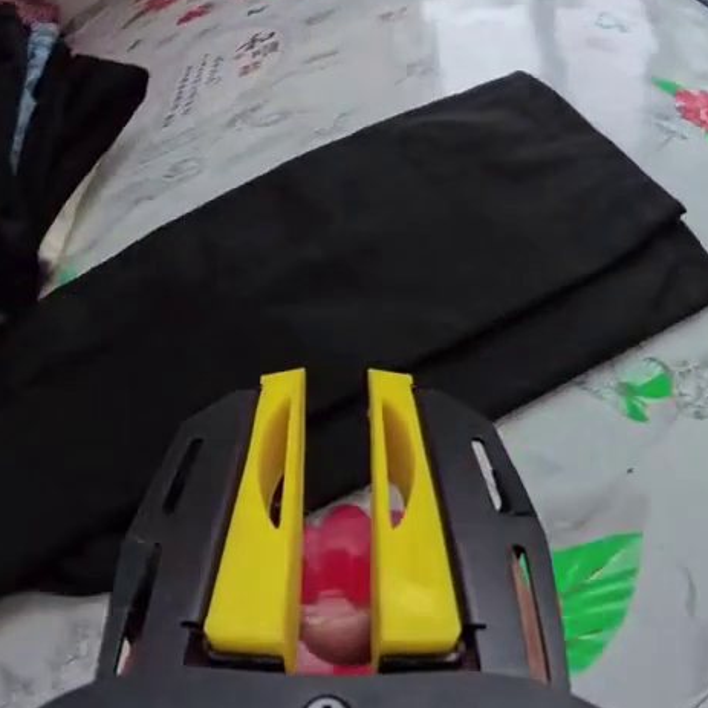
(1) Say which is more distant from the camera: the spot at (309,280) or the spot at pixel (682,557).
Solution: The spot at (309,280)
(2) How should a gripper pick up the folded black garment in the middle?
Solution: Pinch the fabric gently by an edge
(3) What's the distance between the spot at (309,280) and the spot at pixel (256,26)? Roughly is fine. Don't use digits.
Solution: Fifty centimetres
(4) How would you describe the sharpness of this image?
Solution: Slightly soft and blurry
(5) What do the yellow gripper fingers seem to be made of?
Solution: They seem to be made of plastic.
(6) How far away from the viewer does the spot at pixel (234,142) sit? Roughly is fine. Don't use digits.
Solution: Thirty-eight centimetres
